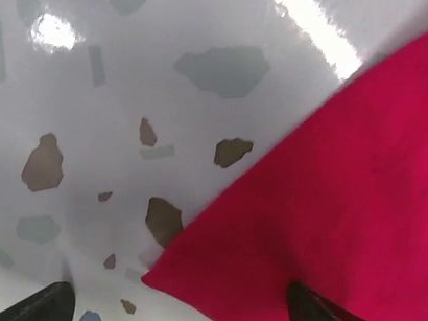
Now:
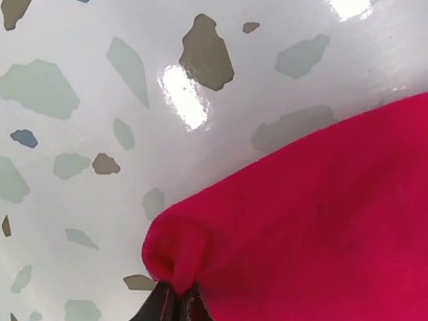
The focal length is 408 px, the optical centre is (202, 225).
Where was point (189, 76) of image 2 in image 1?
out of view
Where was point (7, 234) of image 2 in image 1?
out of view
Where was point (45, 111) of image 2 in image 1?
out of view
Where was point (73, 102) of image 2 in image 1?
out of view
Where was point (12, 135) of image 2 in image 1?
out of view
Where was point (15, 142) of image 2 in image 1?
out of view
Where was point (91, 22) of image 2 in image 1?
out of view
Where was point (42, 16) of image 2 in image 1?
out of view
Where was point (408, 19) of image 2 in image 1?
out of view
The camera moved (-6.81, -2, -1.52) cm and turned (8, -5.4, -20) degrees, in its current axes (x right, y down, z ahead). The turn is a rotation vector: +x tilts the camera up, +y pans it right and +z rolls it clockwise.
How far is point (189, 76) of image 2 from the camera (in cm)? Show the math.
In image 1: out of view, so can't triangulate
Depth ≈ 13.6 cm
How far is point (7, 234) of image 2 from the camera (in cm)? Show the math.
In image 1: out of view, so can't triangulate
Depth ≈ 17.9 cm
